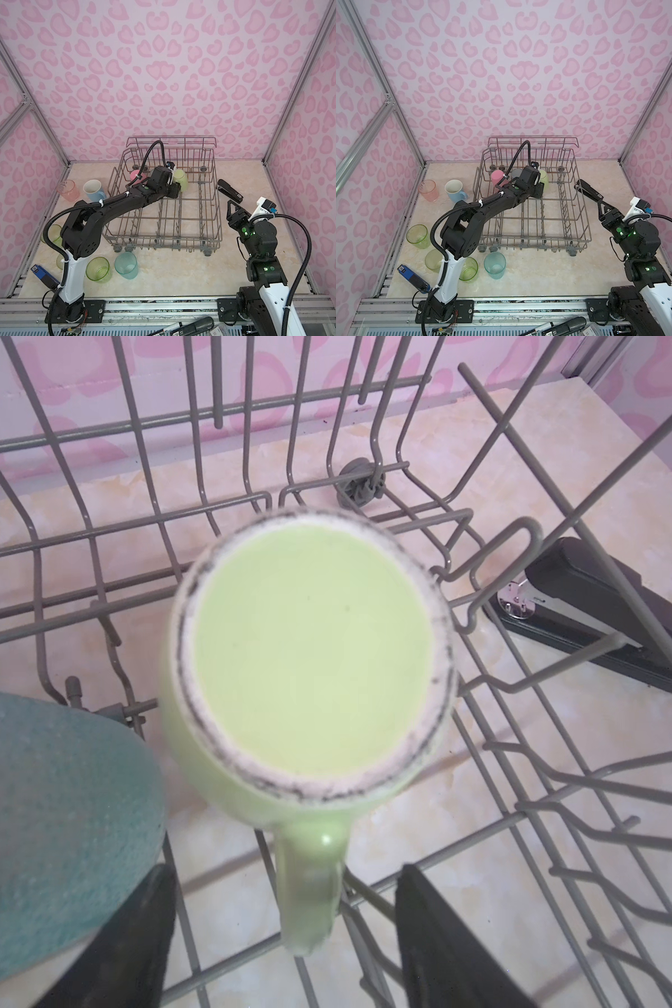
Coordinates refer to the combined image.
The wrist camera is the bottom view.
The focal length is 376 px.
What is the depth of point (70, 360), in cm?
23.8
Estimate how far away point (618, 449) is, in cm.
37.6
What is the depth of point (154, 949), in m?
0.079
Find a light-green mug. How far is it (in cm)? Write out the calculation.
Pixel: (311, 661)
Edge pixels: (166, 642), (410, 782)
Apparent size = √((410 − 166)² + (782 − 642)²) = 281 px
Actual size ≈ 5.2 cm
Distance from the camera = focal length × actual size / apparent size = 376 × 5.2 / 281 = 7.0 cm
